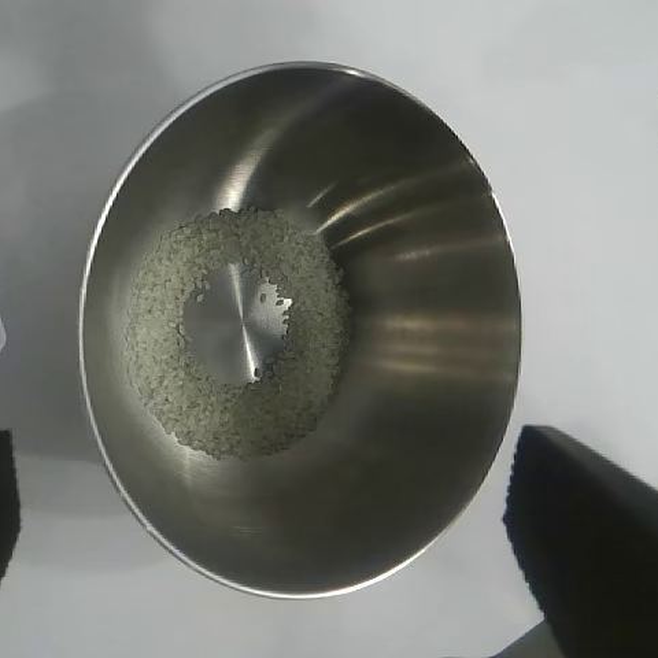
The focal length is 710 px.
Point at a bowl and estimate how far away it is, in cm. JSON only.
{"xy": [326, 144], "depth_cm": 33.2}
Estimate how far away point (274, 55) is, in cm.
39.5
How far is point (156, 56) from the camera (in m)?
0.362
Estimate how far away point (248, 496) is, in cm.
35.3
